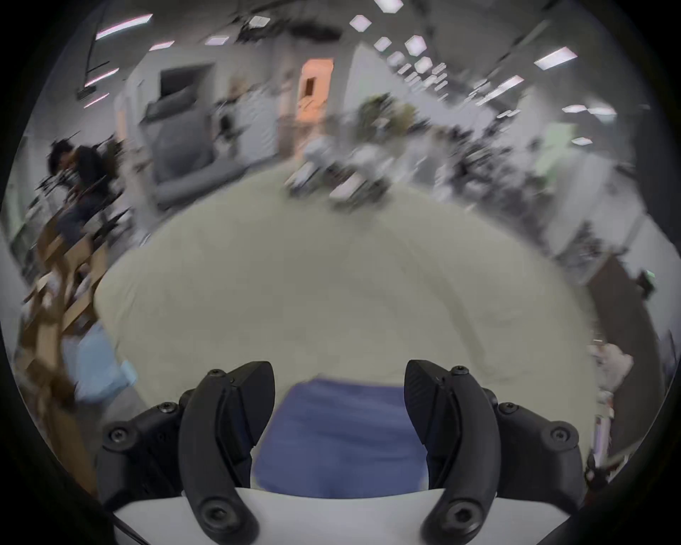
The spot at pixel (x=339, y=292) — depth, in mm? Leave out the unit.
406

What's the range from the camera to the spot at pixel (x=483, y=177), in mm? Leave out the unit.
2822

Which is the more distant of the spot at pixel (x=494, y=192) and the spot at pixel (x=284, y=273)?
spot at pixel (x=494, y=192)

